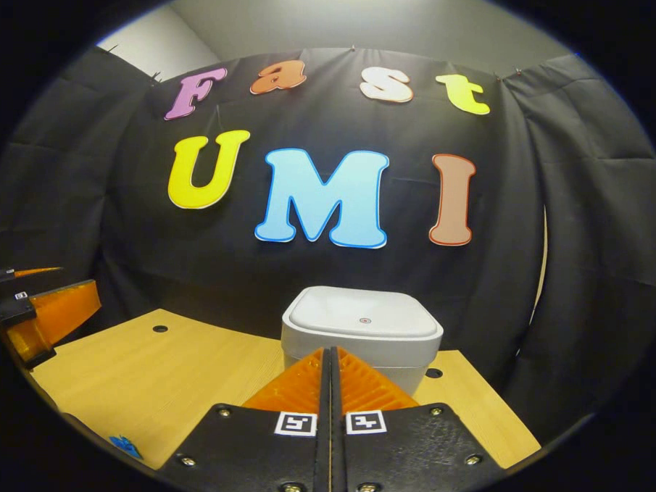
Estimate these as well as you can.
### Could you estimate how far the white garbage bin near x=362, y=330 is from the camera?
It's about 24.1 cm away.

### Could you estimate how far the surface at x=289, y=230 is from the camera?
It's about 61.0 cm away.

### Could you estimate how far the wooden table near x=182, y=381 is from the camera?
It's about 34.5 cm away.

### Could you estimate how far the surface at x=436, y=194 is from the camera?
It's about 59.2 cm away.

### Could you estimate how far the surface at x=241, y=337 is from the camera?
It's about 63.6 cm away.

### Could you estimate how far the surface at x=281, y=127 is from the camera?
It's about 62.3 cm away.

